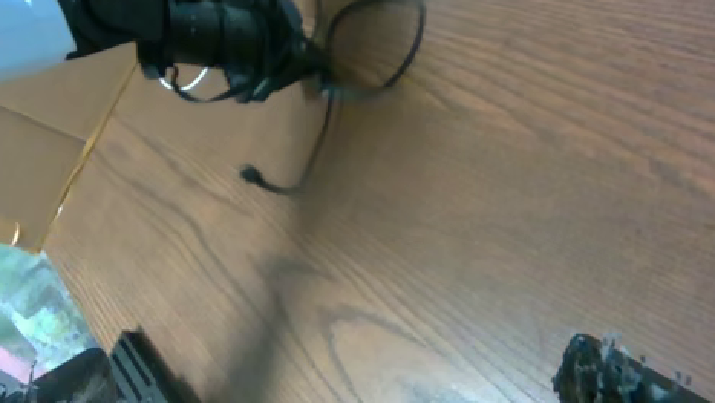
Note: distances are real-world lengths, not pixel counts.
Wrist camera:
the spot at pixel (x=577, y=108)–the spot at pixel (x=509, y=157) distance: 0.060 metres
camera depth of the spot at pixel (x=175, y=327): 0.558 metres
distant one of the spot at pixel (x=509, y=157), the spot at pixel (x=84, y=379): the spot at pixel (x=509, y=157)
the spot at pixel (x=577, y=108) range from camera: 0.383 metres
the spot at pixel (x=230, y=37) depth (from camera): 0.414 metres
